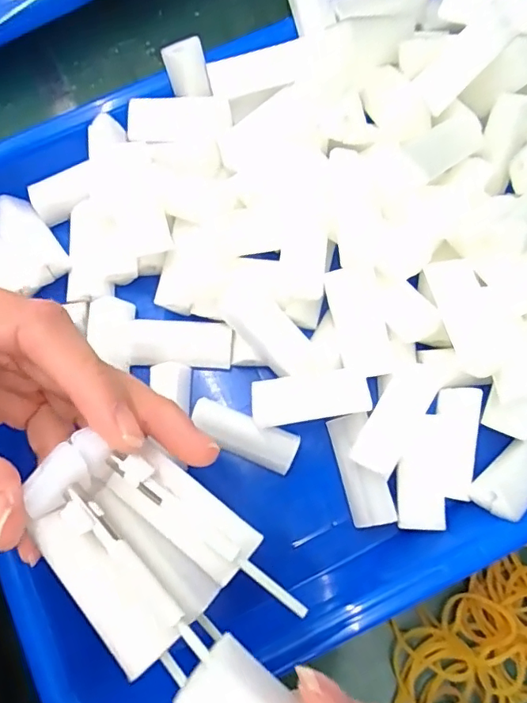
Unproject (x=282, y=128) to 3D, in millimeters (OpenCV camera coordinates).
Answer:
(8, -95, 225)

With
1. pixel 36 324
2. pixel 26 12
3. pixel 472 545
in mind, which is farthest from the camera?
pixel 26 12

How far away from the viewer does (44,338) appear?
0.459ft

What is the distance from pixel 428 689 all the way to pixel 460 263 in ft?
0.561

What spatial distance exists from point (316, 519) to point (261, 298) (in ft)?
0.315

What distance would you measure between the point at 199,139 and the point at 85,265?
2.96 inches

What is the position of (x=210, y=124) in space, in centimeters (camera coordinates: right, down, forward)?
(-2.3, -9.9, 23.0)

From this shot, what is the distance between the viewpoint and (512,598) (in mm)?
209

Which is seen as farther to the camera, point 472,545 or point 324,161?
point 324,161

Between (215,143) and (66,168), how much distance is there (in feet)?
0.246

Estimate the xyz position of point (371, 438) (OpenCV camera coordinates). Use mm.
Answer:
(43, 34, 210)

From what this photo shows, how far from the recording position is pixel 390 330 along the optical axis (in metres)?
0.213

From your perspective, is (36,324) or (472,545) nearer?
(36,324)

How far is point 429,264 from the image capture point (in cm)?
21.0

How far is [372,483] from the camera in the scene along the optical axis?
21.3cm

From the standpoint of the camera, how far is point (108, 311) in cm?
23.4

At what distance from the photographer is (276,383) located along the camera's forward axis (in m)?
0.207

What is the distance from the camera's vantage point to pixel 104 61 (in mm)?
287

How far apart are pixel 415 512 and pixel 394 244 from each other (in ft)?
0.350

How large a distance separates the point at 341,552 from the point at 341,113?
180 mm

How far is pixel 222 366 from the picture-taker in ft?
0.771

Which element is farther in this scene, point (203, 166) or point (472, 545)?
point (203, 166)

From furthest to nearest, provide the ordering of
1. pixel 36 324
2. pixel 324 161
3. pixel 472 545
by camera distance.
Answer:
1. pixel 324 161
2. pixel 472 545
3. pixel 36 324
